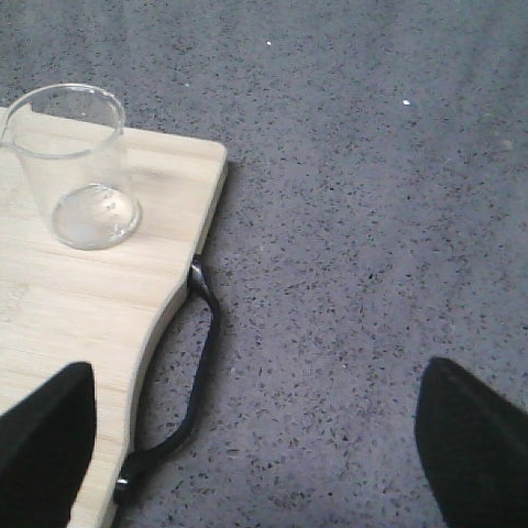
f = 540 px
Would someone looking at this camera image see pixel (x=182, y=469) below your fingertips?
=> Yes
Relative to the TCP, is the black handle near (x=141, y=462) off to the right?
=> No
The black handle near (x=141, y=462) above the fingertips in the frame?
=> No
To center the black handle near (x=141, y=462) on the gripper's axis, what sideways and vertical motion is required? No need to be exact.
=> Left by 5 centimetres / down by 7 centimetres
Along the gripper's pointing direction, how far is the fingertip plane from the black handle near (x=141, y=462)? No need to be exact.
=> 6 centimetres
